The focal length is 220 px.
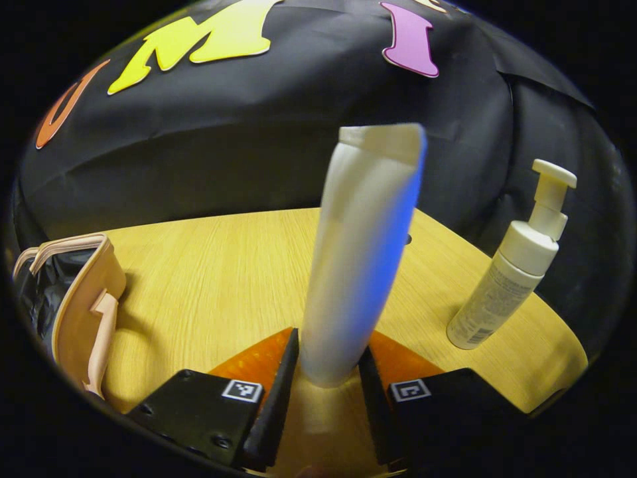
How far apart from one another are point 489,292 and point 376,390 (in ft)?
0.34

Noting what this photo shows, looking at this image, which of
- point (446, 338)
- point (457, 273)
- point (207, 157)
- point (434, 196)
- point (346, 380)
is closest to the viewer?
point (346, 380)

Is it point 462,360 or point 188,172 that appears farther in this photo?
point 188,172

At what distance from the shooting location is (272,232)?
11.88 inches

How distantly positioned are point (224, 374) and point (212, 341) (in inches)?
3.27

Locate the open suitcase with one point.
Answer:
[74, 299]

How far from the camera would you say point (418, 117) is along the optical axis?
322mm

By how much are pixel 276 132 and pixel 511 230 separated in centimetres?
33.6

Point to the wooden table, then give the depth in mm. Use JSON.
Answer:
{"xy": [213, 279], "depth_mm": 206}

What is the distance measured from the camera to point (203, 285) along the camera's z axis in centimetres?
19.5

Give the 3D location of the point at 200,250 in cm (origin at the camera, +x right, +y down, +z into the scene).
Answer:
(-16.0, 1.7, 25.2)

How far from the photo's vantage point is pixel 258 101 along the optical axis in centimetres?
25.5

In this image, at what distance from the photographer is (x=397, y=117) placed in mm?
316

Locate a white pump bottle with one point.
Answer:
[515,279]

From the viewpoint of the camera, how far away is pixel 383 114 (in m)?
0.31

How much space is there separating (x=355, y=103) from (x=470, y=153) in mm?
313

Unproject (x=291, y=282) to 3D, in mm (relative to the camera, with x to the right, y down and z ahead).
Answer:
(-28, 51, 211)

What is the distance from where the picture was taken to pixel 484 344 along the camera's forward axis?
127 millimetres

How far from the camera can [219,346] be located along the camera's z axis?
136 millimetres

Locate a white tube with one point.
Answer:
(363, 252)

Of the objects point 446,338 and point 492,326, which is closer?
point 492,326
